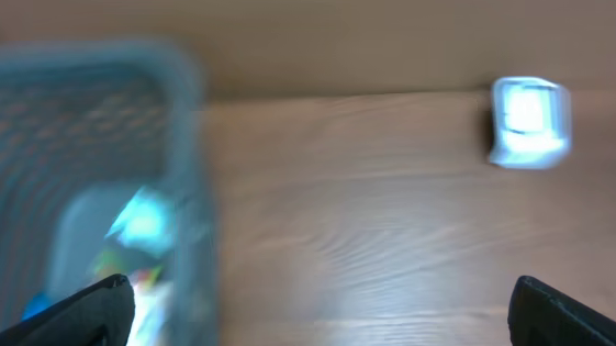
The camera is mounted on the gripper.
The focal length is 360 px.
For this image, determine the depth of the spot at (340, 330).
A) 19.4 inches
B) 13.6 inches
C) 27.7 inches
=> A) 19.4 inches
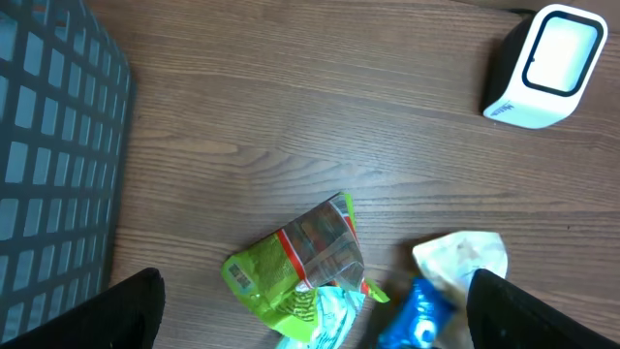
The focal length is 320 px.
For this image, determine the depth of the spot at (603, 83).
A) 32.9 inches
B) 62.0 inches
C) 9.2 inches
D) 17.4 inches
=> D) 17.4 inches
